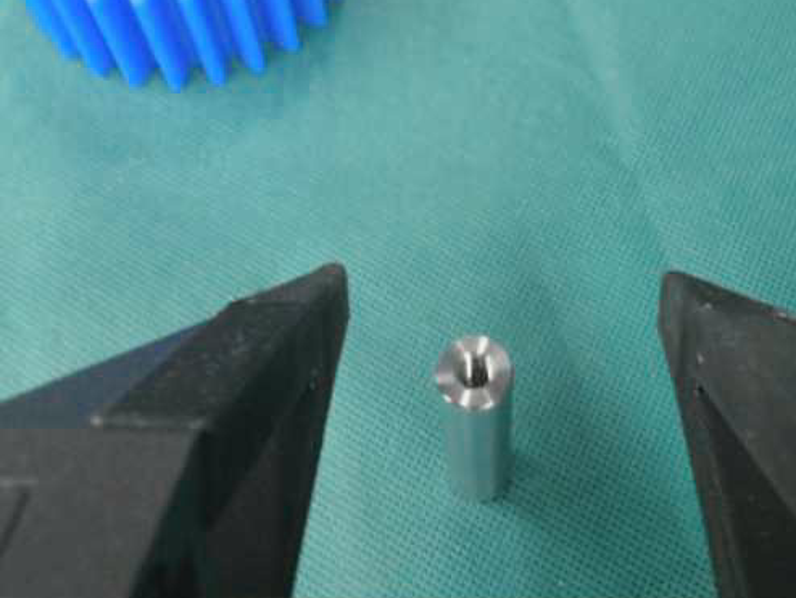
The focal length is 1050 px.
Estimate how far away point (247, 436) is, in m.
0.110
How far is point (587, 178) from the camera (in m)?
0.232
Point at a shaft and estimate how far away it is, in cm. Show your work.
Pixel: (474, 415)
Endpoints: (443, 419), (511, 419)
Size in pixels = 511 - 443 = 68 px
Physical size ≈ 1.1 cm
Depth = focal length * physical size / size in pixels = 1050 * 1.1 / 68 = 17.0 cm
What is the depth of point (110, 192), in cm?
22.9
